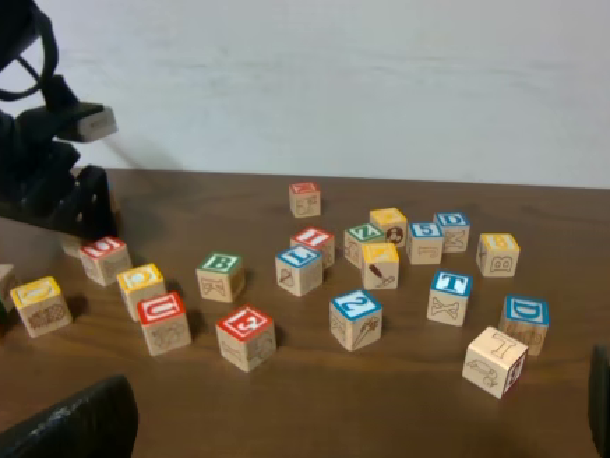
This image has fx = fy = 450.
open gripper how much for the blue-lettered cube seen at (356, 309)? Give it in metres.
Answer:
approx. 0.041 m
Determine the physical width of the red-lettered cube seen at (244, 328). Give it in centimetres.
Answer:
approx. 4.3 cm
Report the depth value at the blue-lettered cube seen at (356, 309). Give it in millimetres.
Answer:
approx. 333 mm
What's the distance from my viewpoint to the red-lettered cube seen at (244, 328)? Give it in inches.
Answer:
approx. 12.4 in
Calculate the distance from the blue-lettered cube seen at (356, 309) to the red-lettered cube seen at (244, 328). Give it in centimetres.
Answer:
approx. 8.0 cm
